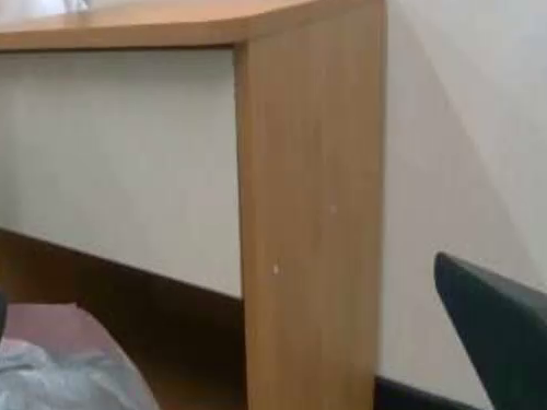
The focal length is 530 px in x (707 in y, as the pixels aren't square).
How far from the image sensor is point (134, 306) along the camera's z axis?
0.83 m

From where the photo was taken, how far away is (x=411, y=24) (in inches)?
25.18

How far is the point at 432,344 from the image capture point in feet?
2.34

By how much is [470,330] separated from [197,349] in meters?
0.67

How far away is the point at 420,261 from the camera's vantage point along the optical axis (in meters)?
0.70

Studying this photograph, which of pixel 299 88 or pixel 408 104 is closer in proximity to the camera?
pixel 299 88

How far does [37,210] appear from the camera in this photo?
516 mm

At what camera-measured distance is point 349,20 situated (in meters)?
0.55

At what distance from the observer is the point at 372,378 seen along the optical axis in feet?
2.45

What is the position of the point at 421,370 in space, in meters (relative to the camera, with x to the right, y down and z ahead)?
(0.189, 0.163, 0.729)

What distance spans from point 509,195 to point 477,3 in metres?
0.16

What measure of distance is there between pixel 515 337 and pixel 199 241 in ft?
1.13

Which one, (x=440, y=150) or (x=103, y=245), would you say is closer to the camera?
(x=103, y=245)

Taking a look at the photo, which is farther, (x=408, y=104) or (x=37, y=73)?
(x=408, y=104)

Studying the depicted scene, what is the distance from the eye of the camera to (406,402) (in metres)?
0.75

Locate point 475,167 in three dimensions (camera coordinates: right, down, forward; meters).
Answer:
(0.221, -0.030, 0.644)

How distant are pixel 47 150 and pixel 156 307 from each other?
390 millimetres
